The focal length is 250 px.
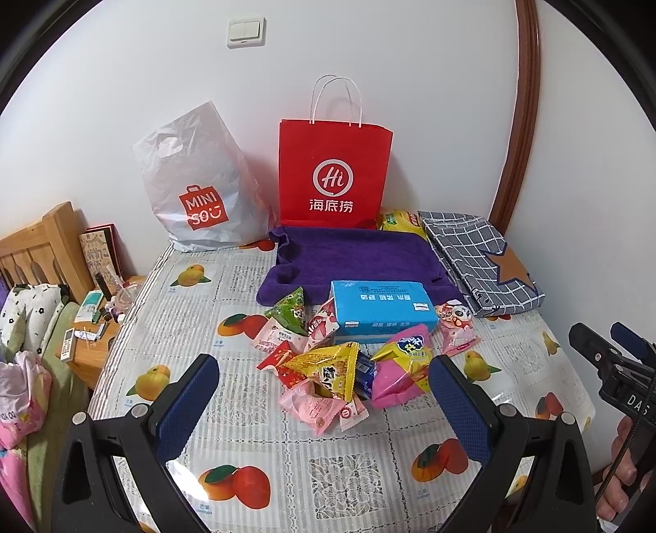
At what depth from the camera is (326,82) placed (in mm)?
446

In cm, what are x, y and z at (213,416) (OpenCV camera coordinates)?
(-13.6, 16.2, 25.8)

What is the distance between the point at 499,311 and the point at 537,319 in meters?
0.156

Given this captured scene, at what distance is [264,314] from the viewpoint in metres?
0.401

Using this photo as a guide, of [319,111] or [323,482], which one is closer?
[323,482]

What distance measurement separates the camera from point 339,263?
517 millimetres

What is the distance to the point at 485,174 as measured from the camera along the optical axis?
61.8 cm

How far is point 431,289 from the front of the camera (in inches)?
17.00

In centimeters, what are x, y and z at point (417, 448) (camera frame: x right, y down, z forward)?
(11.3, 19.9, 24.5)

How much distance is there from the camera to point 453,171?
615 millimetres

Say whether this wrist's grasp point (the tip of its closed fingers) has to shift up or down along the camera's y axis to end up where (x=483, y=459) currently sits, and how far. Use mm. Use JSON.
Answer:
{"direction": "down", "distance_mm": 20}

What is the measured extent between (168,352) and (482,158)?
0.908 m

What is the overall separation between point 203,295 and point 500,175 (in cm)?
90.5

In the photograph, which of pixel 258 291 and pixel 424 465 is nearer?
pixel 424 465

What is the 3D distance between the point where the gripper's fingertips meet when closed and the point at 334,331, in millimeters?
196

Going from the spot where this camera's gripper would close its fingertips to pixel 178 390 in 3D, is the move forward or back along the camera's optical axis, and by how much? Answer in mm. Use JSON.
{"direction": "back", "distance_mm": 57}

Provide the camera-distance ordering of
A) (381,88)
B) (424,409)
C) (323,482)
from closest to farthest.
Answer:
(323,482), (424,409), (381,88)

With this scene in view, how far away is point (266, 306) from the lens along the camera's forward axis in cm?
41.5

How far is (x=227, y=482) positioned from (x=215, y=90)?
2.387 feet

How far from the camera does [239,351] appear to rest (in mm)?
341

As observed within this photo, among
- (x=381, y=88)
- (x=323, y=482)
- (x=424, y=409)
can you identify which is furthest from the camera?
(x=381, y=88)

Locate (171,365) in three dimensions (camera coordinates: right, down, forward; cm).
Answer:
(-22.2, 11.7, 30.4)

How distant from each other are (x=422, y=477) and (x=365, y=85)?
74.3 centimetres

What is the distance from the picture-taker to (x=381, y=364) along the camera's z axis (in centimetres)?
29.1

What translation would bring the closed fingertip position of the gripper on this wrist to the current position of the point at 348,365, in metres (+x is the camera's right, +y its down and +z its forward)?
(0.027, 0.055, 0.142)

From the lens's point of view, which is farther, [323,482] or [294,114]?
[294,114]

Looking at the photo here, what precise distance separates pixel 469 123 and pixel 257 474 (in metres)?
0.875
